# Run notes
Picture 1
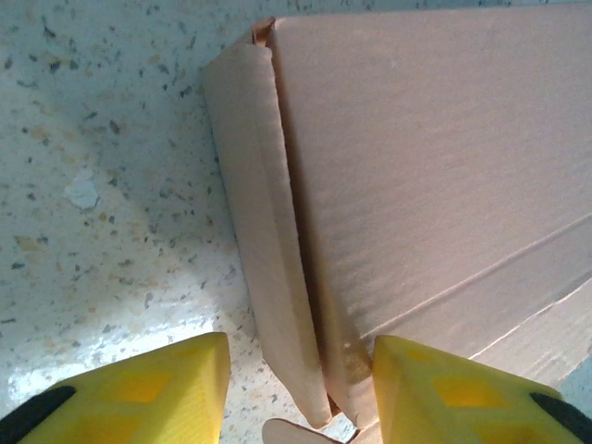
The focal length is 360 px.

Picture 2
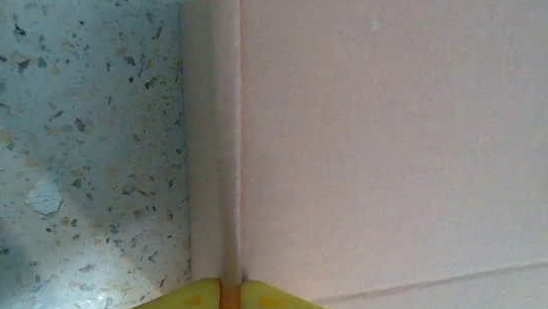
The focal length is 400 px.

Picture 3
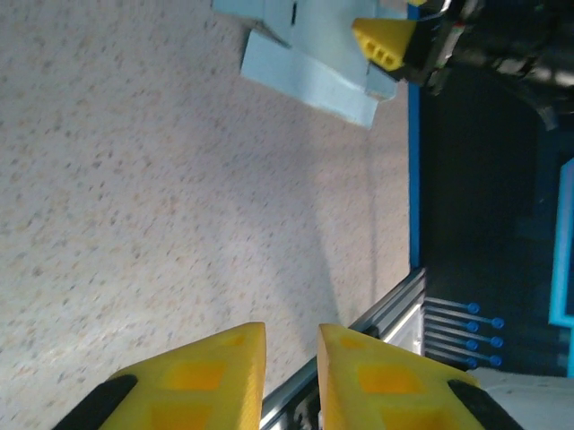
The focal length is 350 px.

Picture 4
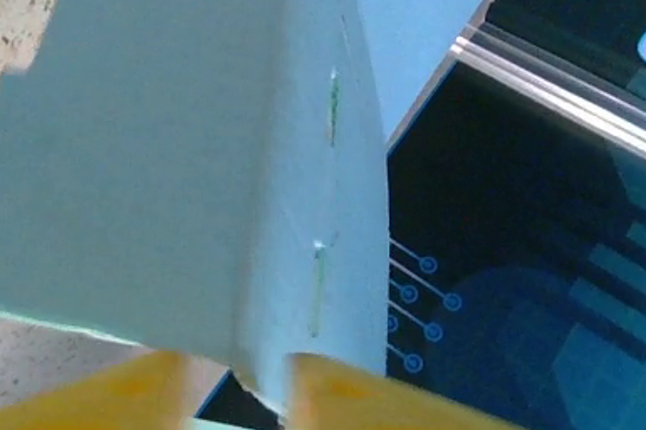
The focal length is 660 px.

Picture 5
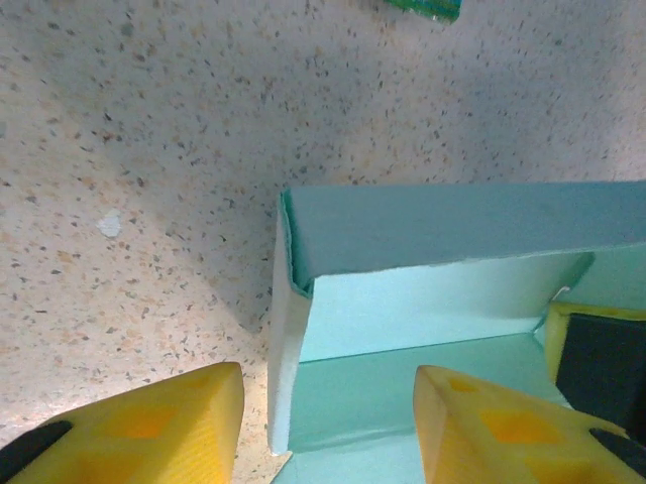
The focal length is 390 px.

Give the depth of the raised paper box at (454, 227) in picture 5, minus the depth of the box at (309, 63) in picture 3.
-21.4 centimeters
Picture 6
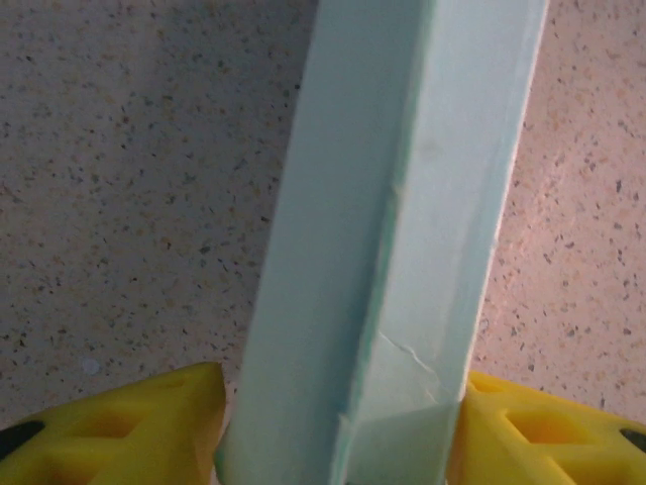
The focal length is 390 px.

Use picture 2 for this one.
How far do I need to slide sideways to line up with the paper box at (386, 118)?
Right: 4.0 centimeters
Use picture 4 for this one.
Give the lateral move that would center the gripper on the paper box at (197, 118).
Left: 0.7 centimeters
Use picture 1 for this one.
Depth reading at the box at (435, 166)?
~9.9 centimeters
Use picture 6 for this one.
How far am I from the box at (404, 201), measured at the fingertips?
~5.1 centimeters
